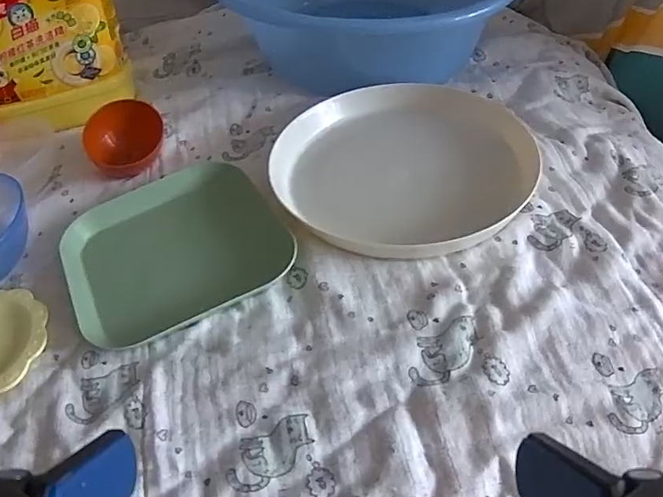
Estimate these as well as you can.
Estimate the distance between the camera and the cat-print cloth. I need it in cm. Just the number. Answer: 28.5
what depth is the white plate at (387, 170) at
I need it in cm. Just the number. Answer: 41.7
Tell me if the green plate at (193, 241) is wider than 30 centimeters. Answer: Nope.
